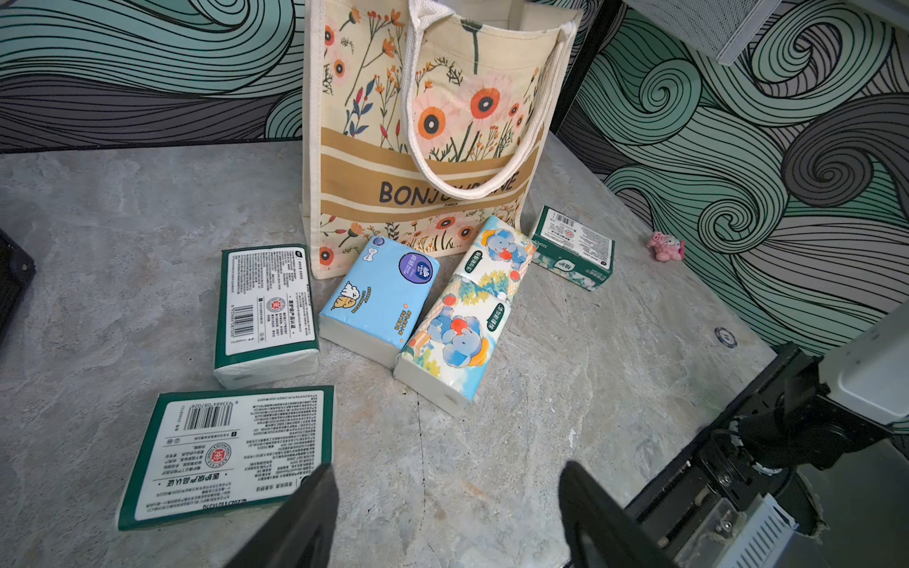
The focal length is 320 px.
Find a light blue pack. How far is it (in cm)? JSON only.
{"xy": [370, 312], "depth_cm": 35.6}
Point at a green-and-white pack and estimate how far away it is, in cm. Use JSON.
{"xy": [231, 446], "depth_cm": 25.4}
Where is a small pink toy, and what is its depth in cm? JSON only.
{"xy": [667, 245], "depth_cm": 65.8}
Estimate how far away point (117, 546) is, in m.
0.25
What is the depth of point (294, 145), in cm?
56.5
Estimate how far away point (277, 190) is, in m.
0.49
